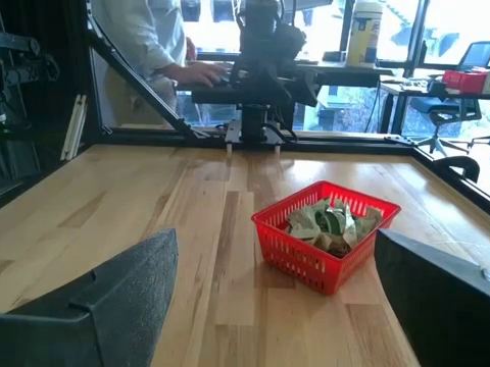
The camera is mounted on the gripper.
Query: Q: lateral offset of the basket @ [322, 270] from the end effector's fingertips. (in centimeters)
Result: 5.7 centimetres right
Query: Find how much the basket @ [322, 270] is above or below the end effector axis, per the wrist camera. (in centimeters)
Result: 13.2 centimetres down
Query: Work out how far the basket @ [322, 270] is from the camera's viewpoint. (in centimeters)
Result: 31.5 centimetres
